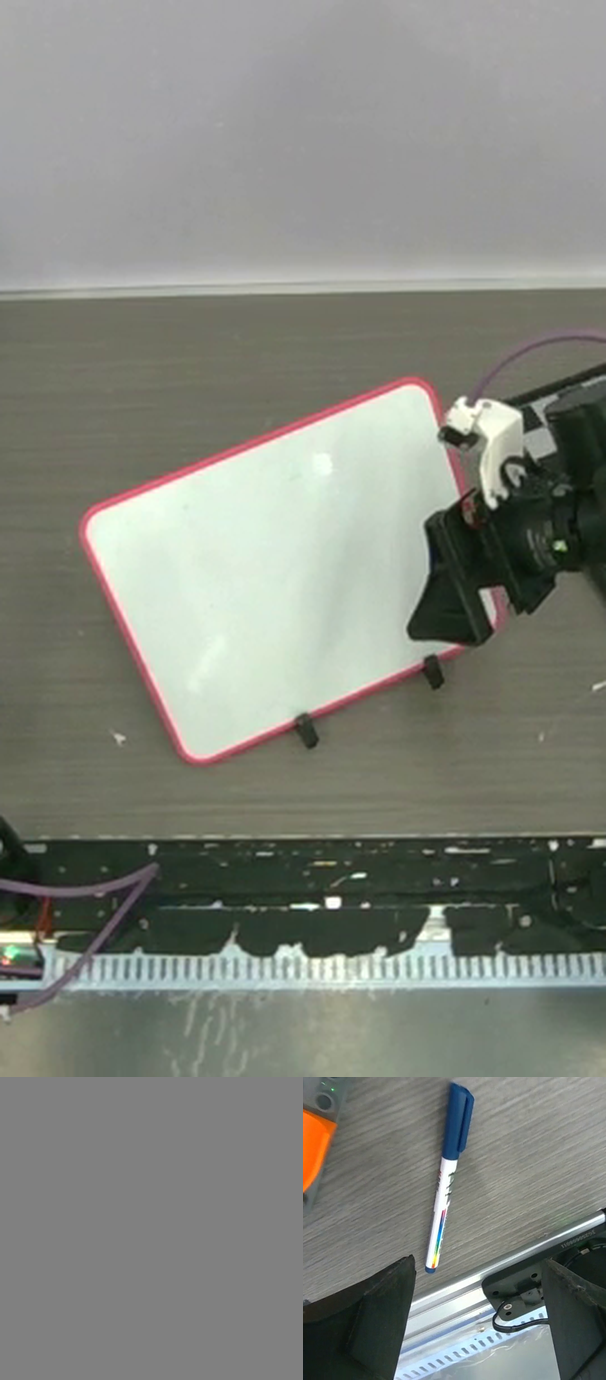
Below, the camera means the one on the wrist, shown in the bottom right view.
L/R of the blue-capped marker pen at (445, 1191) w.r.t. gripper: left
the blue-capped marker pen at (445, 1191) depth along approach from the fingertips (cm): 5.4
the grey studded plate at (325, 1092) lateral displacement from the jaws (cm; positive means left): 7.5
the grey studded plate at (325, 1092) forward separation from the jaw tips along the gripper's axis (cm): 5.6
